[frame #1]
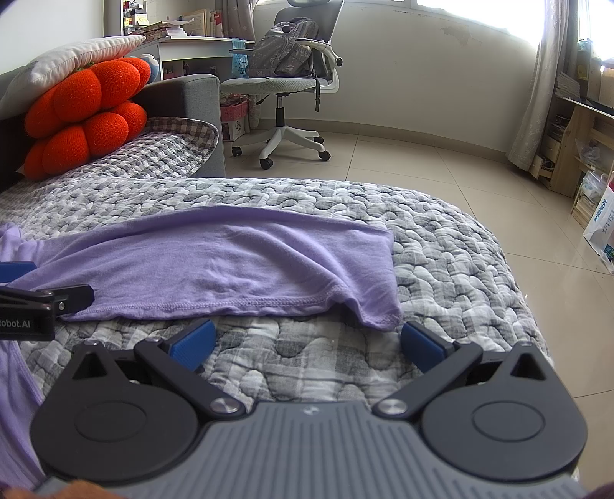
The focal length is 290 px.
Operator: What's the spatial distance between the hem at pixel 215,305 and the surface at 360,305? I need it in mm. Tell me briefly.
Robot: Looks like 82 mm.
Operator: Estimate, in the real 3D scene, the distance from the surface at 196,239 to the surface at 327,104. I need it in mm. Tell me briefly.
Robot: Just about 2019 mm.
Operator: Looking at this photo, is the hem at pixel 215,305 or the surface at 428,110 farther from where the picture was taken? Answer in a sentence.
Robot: That's the surface at 428,110.
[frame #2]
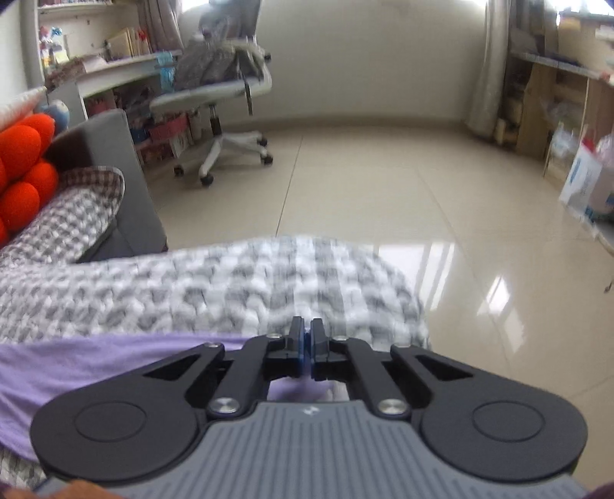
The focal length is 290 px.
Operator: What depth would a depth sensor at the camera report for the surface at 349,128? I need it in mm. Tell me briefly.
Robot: 1783 mm from the camera.
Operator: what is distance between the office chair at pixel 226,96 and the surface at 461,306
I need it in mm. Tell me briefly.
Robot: 1218 mm
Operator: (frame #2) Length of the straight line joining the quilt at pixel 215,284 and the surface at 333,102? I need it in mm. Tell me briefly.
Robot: Close to 1901 mm.
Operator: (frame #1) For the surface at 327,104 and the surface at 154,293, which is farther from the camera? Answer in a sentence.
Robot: The surface at 327,104 is further away.
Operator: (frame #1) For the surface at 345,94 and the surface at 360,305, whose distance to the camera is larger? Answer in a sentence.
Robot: That would be the surface at 345,94.
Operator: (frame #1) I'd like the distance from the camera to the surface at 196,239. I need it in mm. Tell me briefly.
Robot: 217 mm, roughly.
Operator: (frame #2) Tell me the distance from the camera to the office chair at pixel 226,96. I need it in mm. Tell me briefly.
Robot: Roughly 1101 mm from the viewpoint.
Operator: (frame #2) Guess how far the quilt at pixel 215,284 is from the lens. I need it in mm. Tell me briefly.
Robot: Close to 218 mm.
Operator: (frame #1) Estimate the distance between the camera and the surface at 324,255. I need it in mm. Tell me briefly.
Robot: 191 mm or so.
